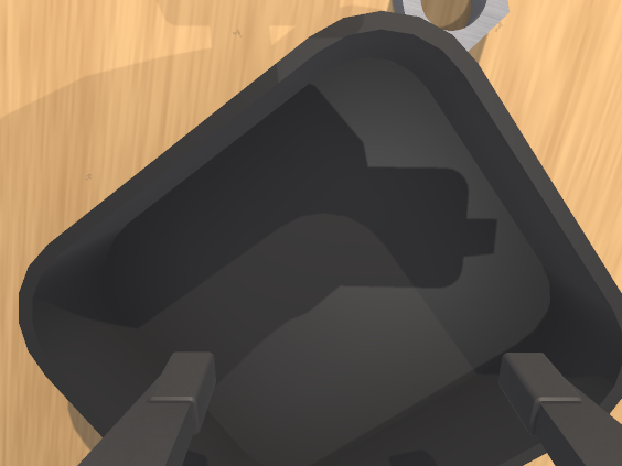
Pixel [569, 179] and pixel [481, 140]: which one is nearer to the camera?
Pixel [481, 140].
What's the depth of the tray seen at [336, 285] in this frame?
17.4 cm.
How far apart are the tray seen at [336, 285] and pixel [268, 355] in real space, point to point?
4.3 cm.
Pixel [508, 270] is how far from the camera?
16.9 cm.
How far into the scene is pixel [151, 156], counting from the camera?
16.9 cm.
